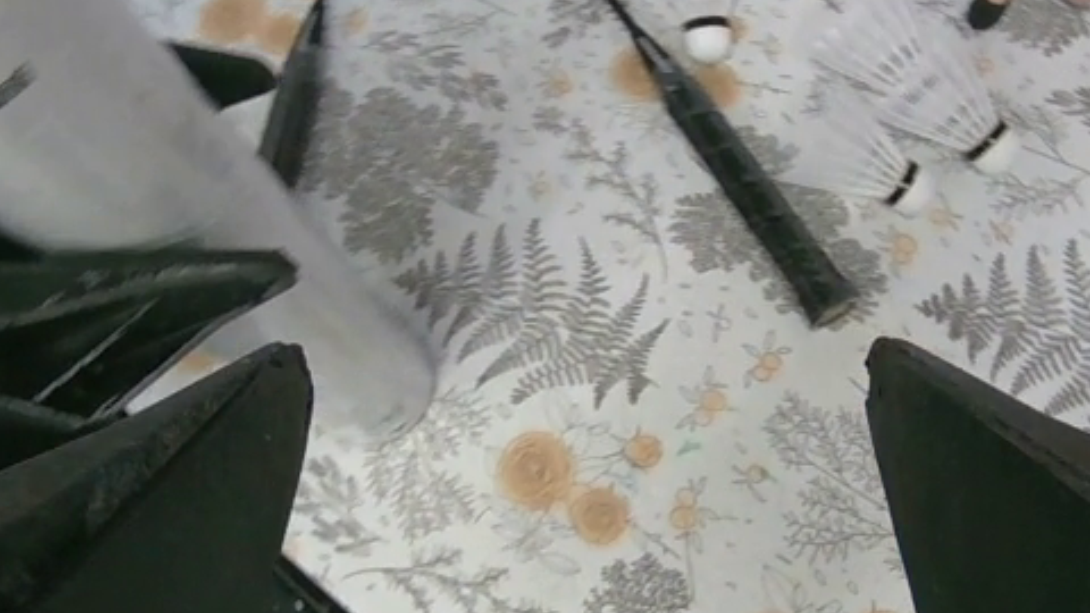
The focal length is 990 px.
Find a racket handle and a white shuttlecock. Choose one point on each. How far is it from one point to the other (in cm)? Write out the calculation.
Racket handle: pixel (825, 291), depth ≈ 49.7 cm
White shuttlecock: pixel (904, 69), depth ≈ 50.5 cm
Offset across the image ≈ 12.2 cm
Depth offset = 50.5 - 49.7 = 0.8 cm
Total distance = √(offset across the image² + depth offset²) = √(12.2² + 0.8²) = 12.2 cm
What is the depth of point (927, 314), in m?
0.509
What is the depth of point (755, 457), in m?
0.498
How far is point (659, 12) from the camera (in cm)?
59.6
